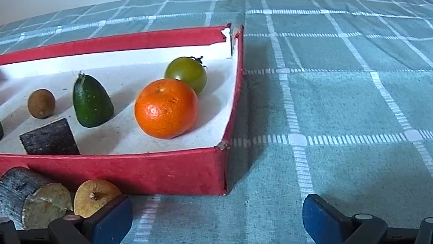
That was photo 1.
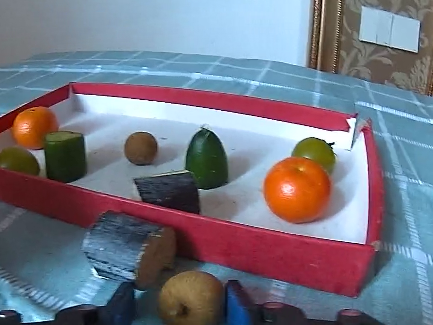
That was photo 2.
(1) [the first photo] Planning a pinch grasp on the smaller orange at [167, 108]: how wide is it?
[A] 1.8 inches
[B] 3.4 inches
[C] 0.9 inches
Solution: [A]
